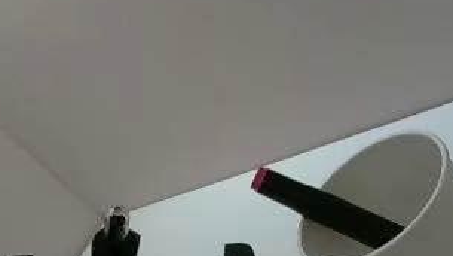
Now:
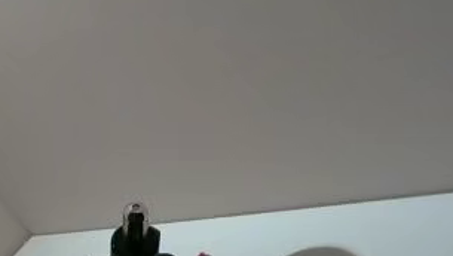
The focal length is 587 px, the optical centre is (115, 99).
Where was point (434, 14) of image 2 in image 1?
out of view
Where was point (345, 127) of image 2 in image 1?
[401, 26]
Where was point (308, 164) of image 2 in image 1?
[369, 77]
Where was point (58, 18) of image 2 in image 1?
out of view
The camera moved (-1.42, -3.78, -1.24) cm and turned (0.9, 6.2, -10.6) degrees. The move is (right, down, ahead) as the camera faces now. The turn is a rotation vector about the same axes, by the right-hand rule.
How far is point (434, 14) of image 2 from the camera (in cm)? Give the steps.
In image 1: out of view, so can't triangulate
Estimated depth ≈ 41.0 cm
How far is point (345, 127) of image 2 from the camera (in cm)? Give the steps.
In image 1: (401, 26)
Lens distortion: small
With the camera's turn undone = (401, 26) rotated by (-0.9, -6.2, 10.6) degrees = (333, 84)
Shift in y = 84 - 127 = -43 px
Pixels from centre = 84 - 99 = -15 px
Depth = (focal length * move down - pixels from centre * move ahead) / shift = (587 * (-3.78) - (-15) * (-1.24)) / (-43) = (-2218.86 - 18.6) / (-43) = -2237.46 / (-43) = 52.0 cm
